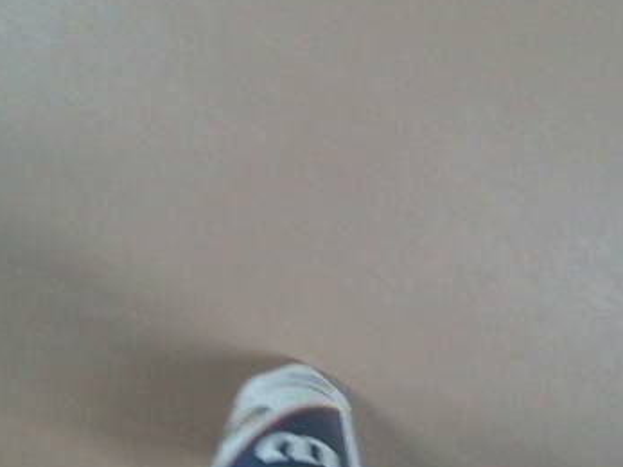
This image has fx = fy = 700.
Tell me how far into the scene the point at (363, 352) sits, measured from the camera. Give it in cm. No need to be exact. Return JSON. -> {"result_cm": 46}
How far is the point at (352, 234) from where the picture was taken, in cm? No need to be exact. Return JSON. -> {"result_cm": 46}
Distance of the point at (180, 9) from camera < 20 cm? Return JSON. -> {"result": false}
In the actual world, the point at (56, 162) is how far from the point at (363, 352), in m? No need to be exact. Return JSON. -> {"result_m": 0.23}
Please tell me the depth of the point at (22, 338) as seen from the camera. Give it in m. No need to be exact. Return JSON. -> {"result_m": 0.46}
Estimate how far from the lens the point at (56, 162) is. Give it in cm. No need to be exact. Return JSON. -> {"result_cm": 46}
